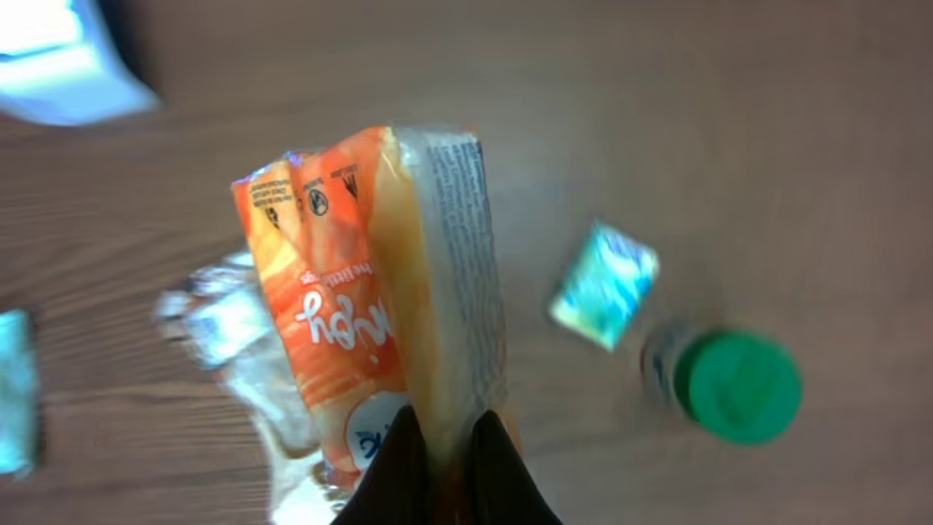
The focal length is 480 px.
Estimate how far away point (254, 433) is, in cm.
36.7
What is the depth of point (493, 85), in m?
0.363
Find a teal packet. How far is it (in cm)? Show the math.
Pixel: (610, 277)
Opposite edges: (580, 334), (630, 240)
Apparent size = sqrt((630 - 580)**2 + (334 - 240)**2) = 106 px
Physical size ~ 7.4 cm
Depth = focal length * physical size / apparent size = 480 * 7.4 / 106 = 33.5 cm
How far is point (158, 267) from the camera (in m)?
0.371
